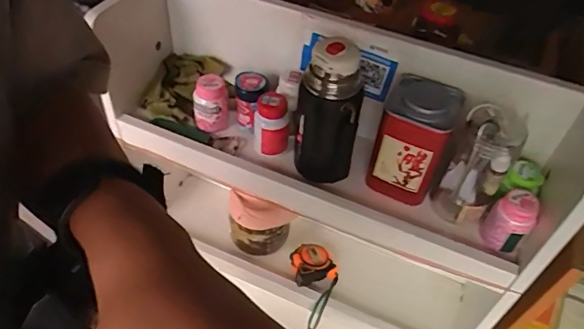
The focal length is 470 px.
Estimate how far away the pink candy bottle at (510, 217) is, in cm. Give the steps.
Edge pixels: (531, 192), (488, 247)
Physical size ≈ 8.3 cm
Size in pixels = √((531 − 488)² + (247 − 192)²) = 70 px
Depth = focal length × physical size / size in pixels = 470 × 8.3 / 70 = 55.7 cm
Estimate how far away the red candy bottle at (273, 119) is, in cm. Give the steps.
Edge pixels: (273, 91), (270, 156)
Physical size ≈ 9.0 cm
Size in pixels = √((273 − 270)² + (156 − 91)²) = 65 px
Depth = focal length × physical size / size in pixels = 470 × 9.0 / 65 = 65.1 cm
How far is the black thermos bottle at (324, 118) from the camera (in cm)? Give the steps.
Edge pixels: (340, 36), (312, 182)
Physical size ≈ 18.3 cm
Size in pixels = √((340 − 312)² + (182 − 36)²) = 149 px
Depth = focal length × physical size / size in pixels = 470 × 18.3 / 149 = 57.7 cm
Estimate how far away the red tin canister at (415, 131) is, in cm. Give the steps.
Edge pixels: (434, 80), (386, 196)
Physical size ≈ 16.0 cm
Size in pixels = √((434 − 386)² + (196 − 80)²) = 126 px
Depth = focal length × physical size / size in pixels = 470 × 16.0 / 126 = 59.7 cm
